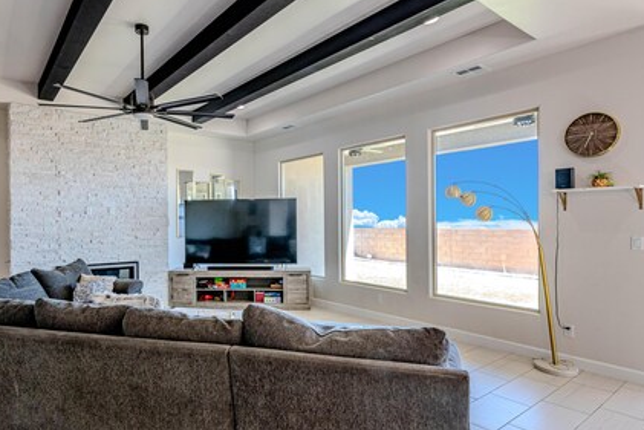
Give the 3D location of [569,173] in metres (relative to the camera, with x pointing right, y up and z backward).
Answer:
(2.12, 0.36, -4.02)

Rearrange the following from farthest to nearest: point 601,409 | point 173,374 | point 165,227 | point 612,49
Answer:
point 165,227 → point 612,49 → point 601,409 → point 173,374

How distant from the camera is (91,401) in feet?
6.57

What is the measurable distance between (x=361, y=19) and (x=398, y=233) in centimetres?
276

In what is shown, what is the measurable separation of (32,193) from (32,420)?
3.66 m

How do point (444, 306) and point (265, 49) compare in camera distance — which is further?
point (444, 306)

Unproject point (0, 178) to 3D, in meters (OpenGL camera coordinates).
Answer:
(-4.20, 0.48, -4.84)

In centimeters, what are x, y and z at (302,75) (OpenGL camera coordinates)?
(-25, 152, -456)

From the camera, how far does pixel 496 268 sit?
4.67 meters

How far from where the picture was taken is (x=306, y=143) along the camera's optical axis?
21.4 ft

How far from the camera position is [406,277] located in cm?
533

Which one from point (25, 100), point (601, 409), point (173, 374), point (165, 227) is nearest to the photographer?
point (173, 374)

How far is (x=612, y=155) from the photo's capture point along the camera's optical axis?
3.86 meters

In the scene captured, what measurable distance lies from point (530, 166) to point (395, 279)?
2062 millimetres

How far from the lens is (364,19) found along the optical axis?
12.0ft

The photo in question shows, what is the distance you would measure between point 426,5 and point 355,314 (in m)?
3.91

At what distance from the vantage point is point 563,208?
4.11m

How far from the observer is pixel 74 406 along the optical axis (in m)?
2.03

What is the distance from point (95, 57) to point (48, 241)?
2458mm

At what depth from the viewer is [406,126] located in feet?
17.2

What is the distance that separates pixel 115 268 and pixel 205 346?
13.9 feet

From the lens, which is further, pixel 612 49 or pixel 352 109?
pixel 352 109

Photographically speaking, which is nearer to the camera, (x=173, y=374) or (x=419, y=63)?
(x=173, y=374)
